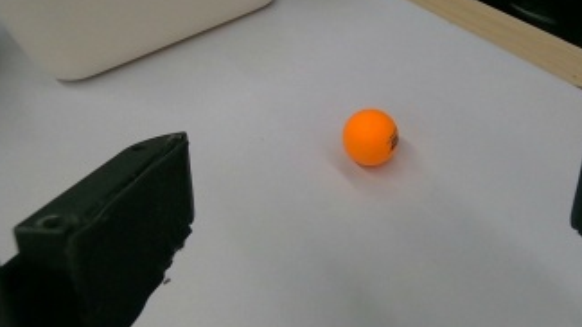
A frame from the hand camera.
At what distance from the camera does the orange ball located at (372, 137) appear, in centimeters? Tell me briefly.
The z-distance from the camera to the orange ball located at (372, 137) is 26.1 cm.
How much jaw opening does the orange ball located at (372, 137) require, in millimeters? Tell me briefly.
The real-world width of the orange ball located at (372, 137) is close to 38 mm.
